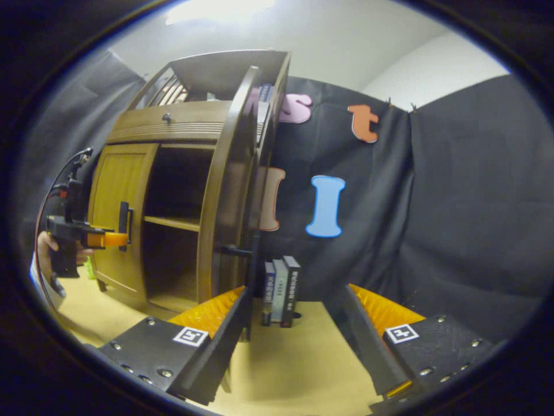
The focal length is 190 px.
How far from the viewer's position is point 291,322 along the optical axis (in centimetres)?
52.9

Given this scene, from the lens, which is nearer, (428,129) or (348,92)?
(428,129)

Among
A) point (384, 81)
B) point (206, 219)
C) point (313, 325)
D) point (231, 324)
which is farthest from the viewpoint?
point (384, 81)

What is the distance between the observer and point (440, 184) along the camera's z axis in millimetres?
625

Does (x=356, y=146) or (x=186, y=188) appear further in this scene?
(x=356, y=146)

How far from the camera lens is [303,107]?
84.8cm

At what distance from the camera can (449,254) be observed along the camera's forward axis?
492 mm

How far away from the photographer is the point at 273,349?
38.1 centimetres

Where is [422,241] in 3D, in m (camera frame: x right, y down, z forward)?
(0.681, 0.177, 0.665)

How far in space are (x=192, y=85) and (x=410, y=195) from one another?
4.606 feet

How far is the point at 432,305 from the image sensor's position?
475mm

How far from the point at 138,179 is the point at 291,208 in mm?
632

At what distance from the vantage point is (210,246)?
0.156 meters

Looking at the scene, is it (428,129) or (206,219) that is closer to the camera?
(206,219)

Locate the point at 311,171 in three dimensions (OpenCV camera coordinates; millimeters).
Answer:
(160, -194, 848)

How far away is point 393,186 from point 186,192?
3.253ft

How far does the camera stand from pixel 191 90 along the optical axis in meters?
0.798

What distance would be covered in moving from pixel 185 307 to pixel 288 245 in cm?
53.1

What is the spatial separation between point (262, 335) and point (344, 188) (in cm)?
78.6

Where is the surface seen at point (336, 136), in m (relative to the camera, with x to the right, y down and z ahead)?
(0.298, -0.418, 0.850)

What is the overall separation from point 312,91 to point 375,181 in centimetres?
69.5

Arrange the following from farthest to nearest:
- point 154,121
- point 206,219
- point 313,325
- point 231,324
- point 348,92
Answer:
1. point 348,92
2. point 313,325
3. point 154,121
4. point 206,219
5. point 231,324

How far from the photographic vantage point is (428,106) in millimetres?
707
